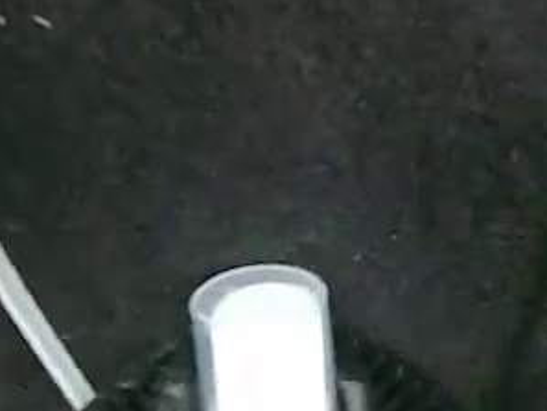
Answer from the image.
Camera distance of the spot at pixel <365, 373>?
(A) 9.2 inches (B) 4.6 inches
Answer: B
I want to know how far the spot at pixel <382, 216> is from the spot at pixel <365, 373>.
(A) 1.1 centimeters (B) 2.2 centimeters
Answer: B
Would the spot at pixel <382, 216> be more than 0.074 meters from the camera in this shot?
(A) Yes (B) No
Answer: A
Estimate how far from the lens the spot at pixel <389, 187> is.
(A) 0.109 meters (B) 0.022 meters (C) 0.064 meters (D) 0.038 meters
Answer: A
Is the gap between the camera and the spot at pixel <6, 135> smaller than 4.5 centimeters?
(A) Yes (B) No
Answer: B
